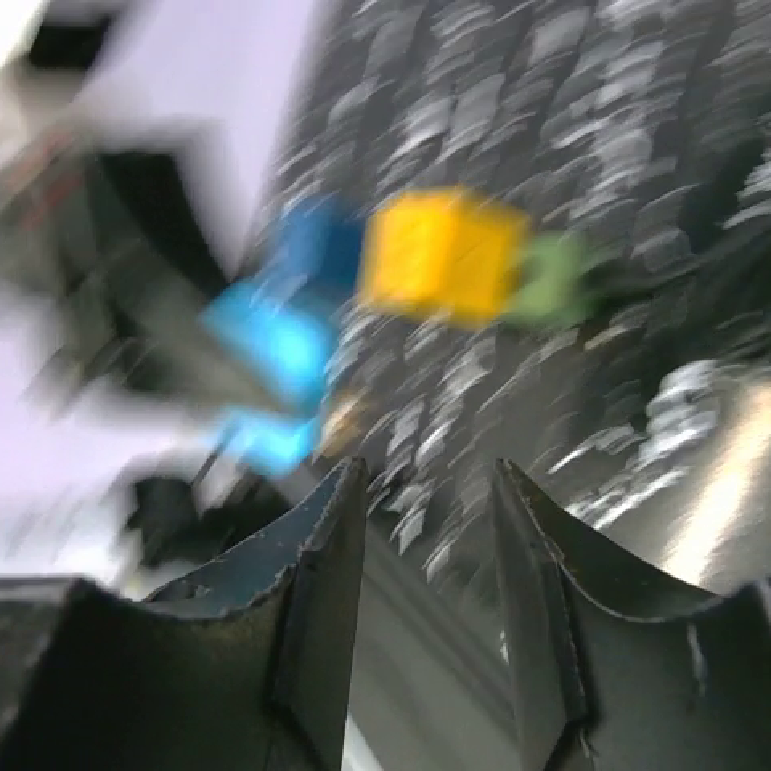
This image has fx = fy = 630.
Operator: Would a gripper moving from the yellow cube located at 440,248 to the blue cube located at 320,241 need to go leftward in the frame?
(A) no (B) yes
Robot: B
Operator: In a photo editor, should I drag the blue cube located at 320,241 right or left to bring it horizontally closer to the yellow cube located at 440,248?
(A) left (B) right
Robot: B
